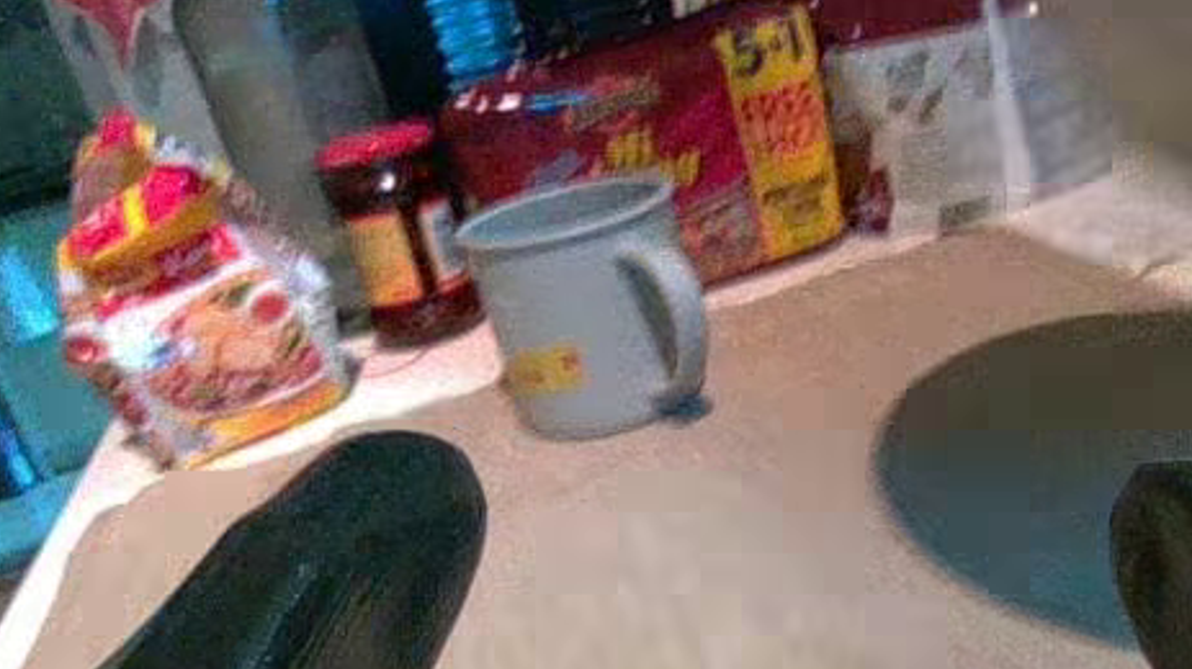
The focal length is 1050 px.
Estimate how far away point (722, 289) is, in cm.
49.8
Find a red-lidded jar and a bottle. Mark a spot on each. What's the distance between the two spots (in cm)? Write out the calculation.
Red-lidded jar: at (382, 189), depth ≈ 49.7 cm
Bottle: at (269, 27), depth ≈ 51.0 cm
Offset across the image ≈ 10.2 cm
Depth offset = 51.0 - 49.7 = 1.3 cm
Total distance = sqrt(offset across the image^2 + depth offset^2) = sqrt(10.2^2 + 1.3^2) = 10.3 cm
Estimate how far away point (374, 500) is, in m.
0.08
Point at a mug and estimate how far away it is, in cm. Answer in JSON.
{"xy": [588, 284], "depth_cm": 34.6}
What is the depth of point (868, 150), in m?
0.51
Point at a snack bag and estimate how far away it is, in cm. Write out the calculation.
Position in the image: (199, 317)
Opposite edges: (72, 181), (293, 423)
Span in the image = sqrt((293 - 72)^2 + (423 - 181)^2) = 328 px
True span ≈ 13.5 cm
Depth = focal length * true span / span in the image = 1050 * 13.5 / 328 = 43.2 cm
